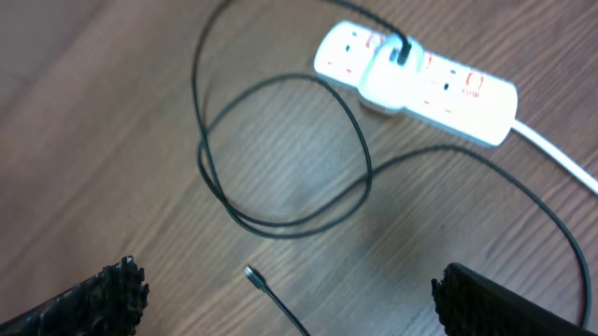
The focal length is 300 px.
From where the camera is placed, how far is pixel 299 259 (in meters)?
0.335

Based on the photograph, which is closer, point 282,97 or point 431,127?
point 431,127

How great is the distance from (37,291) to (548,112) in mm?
627

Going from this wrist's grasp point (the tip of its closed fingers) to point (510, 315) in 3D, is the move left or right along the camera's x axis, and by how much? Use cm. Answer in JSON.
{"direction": "right", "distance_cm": 4.8}

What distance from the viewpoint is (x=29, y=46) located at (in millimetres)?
375

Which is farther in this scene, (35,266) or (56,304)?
(35,266)

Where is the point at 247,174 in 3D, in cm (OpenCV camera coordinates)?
(-5.7, 0.8, 35.1)

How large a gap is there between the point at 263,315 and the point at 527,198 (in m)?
0.304

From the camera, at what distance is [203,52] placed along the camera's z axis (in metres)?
0.372

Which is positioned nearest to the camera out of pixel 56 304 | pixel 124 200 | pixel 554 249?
pixel 56 304

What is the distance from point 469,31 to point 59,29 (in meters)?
0.497

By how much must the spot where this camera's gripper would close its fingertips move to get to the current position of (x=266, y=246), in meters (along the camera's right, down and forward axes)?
(-0.033, 0.055, 0.246)

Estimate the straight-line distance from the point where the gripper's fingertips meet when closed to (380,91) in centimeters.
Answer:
23.0

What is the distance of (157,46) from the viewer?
38.1cm

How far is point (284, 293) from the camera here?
0.334 meters

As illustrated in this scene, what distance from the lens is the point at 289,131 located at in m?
0.348

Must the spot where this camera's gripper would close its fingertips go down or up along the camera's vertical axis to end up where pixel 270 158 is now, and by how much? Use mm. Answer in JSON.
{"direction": "up", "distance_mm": 45}

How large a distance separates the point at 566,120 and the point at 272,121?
1.007ft

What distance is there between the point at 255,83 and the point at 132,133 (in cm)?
16.8

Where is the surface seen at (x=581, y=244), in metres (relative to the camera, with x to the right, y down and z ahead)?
(0.282, 0.076, 0.297)

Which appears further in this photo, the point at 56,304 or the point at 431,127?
the point at 431,127

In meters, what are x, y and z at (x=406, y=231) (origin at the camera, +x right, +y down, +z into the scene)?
(0.117, 0.068, 0.321)

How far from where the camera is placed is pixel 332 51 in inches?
12.59

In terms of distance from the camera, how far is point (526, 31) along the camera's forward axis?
31.9 centimetres

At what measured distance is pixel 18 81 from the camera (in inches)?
15.58

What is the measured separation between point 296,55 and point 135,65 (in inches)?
8.19

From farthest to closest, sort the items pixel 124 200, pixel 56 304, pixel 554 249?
pixel 124 200 > pixel 554 249 > pixel 56 304
